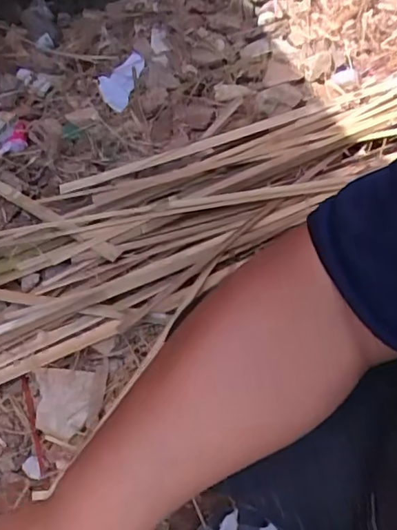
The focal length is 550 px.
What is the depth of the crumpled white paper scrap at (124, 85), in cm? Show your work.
Endpoints: (134, 51), (109, 107)
Real size ≈ 14.6 cm
Size in the image = sqrt((134 - 109)^2 + (107 - 51)^2) = 61 px
Distance = focal length * real size / size in the image = 550 * 14.6 / 61 = 131.6 cm
